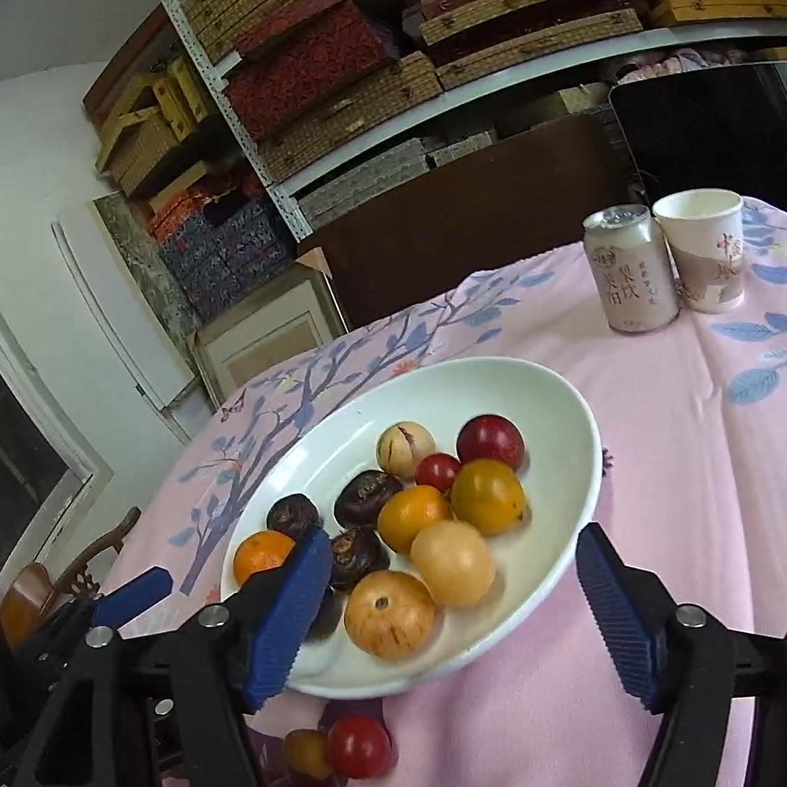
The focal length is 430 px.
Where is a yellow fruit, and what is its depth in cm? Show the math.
Location: (453, 563)
Endpoints: (424, 584), (486, 542)
Size in pixels = √((486 - 424)² + (584 - 542)²) = 75 px
Actual size ≈ 3.3 cm
Depth = focal length × actual size / size in pixels = 430 × 3.3 / 75 = 18.9 cm
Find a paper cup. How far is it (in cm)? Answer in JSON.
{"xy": [704, 250], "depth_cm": 25.1}
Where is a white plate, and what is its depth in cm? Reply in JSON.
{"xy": [523, 390], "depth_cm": 28.2}
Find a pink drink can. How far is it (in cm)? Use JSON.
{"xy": [630, 269], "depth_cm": 27.9}
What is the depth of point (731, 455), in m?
0.192
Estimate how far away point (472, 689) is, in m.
0.165
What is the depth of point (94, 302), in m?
1.012
